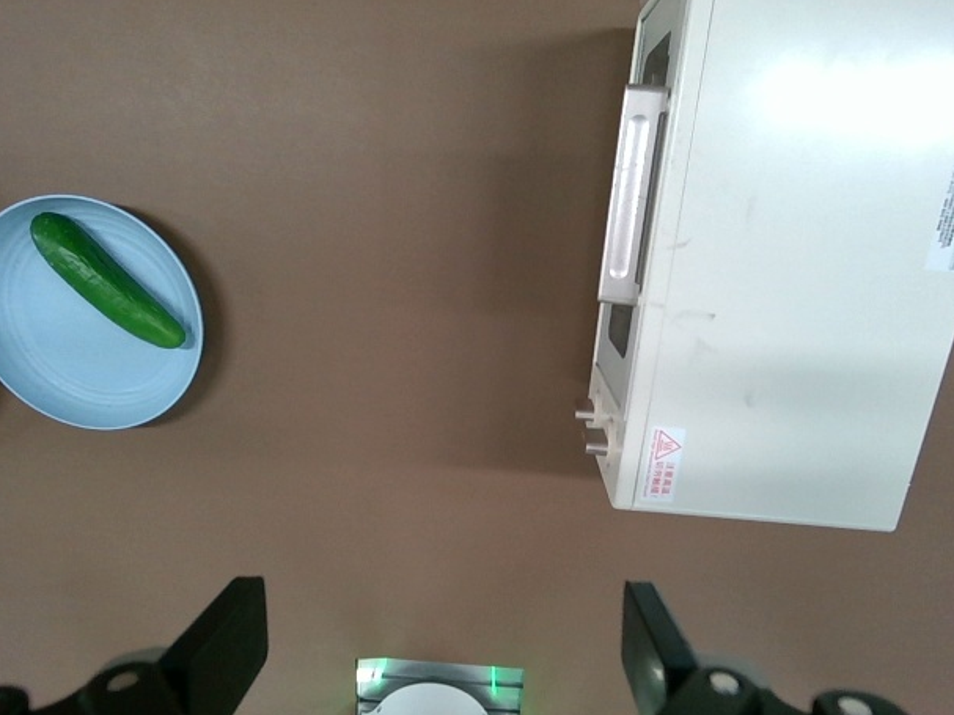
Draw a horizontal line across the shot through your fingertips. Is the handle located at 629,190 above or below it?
above
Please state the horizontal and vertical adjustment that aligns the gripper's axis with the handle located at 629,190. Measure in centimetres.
9.3 cm to the right, 13.7 cm up
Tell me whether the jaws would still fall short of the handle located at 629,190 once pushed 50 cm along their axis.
no
